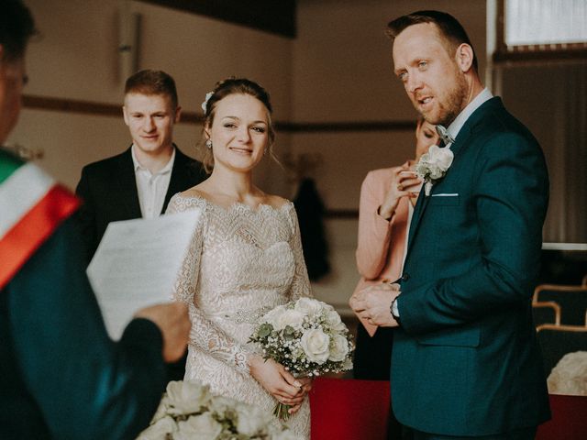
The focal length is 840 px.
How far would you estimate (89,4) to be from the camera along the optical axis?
24.3 ft

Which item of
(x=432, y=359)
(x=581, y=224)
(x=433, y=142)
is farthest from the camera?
(x=581, y=224)

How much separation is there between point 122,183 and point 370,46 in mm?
7864

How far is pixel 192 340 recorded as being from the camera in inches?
109

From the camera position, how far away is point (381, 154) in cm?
1134

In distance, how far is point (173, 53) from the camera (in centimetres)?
871

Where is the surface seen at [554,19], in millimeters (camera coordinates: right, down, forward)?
(3258, -2502, 10461)

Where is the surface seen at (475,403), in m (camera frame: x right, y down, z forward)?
(0.48, 0.49, 2.23)

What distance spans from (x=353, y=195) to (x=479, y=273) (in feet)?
30.4

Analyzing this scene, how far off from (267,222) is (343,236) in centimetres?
844

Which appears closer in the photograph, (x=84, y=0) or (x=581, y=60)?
(x=84, y=0)

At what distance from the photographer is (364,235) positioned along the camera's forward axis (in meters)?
3.87

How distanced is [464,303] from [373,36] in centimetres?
965

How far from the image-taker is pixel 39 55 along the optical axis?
6.91 meters

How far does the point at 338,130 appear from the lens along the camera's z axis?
38.0ft

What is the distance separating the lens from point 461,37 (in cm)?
241

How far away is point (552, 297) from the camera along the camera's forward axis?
621 cm

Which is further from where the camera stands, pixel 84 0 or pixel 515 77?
pixel 515 77

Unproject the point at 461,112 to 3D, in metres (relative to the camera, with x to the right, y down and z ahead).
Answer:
(0.48, -0.31, 2.40)

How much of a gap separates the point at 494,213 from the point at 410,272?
0.36 meters

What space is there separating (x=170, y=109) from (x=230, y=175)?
124 cm

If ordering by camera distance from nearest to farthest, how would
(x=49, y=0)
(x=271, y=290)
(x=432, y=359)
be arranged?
(x=432, y=359)
(x=271, y=290)
(x=49, y=0)

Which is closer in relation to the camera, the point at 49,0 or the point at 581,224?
the point at 49,0
